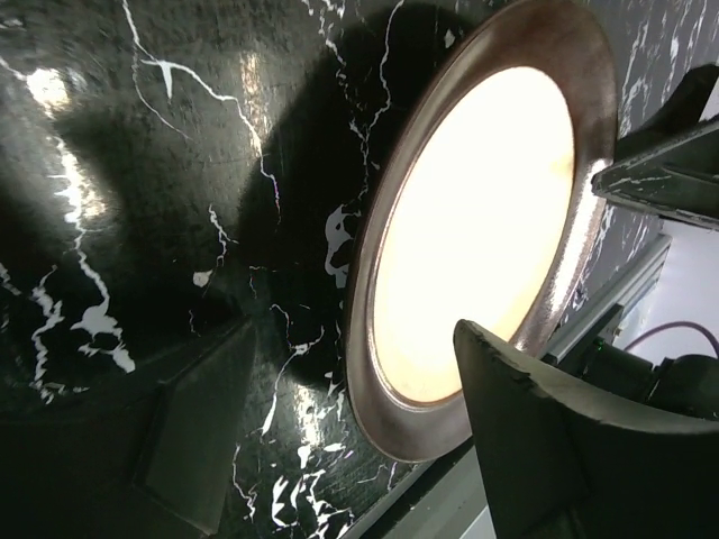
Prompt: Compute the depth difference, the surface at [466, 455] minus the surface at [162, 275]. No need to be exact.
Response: 23 centimetres

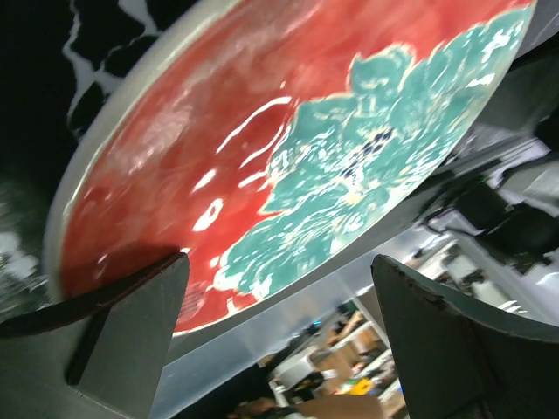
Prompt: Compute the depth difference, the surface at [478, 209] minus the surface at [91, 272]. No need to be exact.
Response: 37 centimetres

